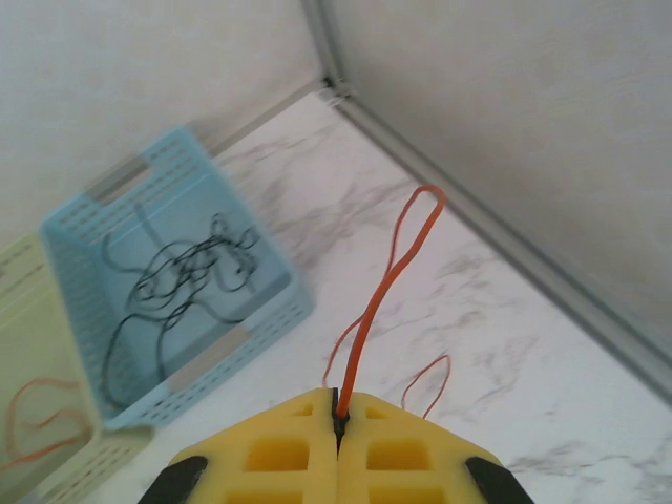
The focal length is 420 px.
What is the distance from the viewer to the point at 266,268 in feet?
1.543

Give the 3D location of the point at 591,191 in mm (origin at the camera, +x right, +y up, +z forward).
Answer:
(215, 54, 346)

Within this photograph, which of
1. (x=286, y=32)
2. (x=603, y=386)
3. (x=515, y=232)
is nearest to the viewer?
(x=603, y=386)

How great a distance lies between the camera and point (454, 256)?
427mm

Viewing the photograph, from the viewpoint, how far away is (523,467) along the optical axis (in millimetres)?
326

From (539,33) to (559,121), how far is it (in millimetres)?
71

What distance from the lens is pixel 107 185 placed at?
1.633 ft

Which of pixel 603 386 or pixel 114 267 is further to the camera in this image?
pixel 114 267

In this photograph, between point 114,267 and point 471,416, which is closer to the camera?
point 471,416

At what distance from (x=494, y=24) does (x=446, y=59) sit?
0.274ft

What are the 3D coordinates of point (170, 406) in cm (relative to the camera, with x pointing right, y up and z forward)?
(-15.6, -14.3, 38.8)

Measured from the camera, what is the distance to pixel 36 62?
0.427 metres

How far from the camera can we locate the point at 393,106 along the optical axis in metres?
0.553

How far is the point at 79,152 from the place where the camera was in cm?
51.2

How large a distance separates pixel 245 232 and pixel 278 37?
0.911 feet

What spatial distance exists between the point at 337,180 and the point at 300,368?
0.761 feet

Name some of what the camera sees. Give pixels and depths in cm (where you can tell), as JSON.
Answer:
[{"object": "orange-red cable", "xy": [383, 284]}, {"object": "metal frame rail", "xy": [494, 226], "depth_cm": 43.6}]

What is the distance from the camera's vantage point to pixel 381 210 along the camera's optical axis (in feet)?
1.559
